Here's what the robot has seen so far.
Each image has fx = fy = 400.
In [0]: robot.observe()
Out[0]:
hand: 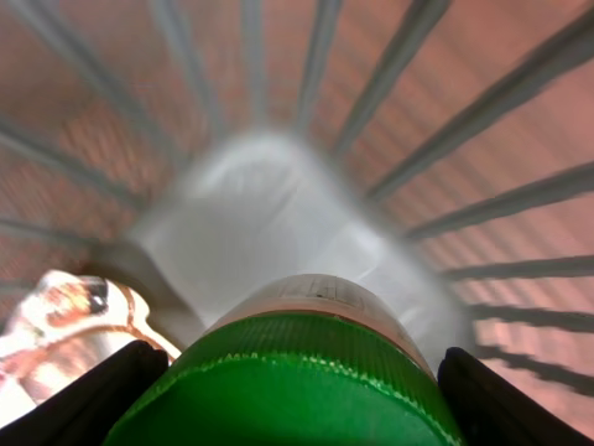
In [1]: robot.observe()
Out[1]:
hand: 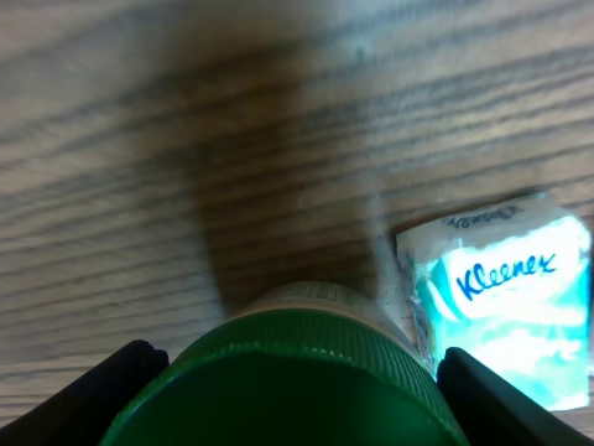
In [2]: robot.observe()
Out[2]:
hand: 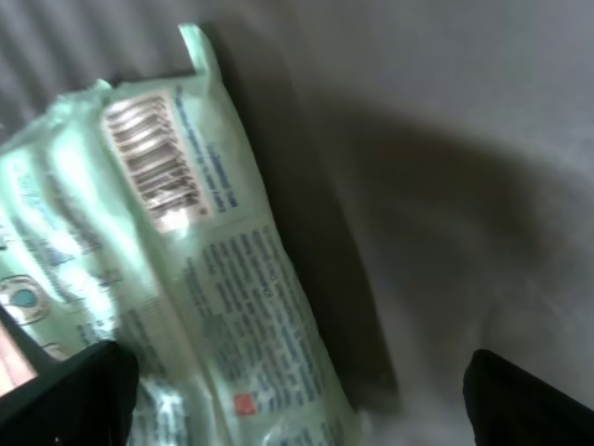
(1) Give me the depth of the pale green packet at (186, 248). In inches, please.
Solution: It's 3 inches away.
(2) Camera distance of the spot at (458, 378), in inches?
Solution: Roughly 4 inches from the viewpoint.
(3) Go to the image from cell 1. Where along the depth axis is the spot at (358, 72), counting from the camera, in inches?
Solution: Its depth is about 5 inches.
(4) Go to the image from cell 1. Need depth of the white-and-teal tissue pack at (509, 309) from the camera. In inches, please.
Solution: Approximately 5 inches.
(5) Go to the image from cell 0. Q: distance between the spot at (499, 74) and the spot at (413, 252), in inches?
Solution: Looks like 6 inches.
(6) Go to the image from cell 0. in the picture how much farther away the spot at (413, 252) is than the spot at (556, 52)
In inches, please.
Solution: Around 6 inches, I think.
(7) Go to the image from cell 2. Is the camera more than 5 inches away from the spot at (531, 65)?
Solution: nope
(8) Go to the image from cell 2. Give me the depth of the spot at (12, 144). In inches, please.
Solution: Roughly 4 inches from the viewpoint.
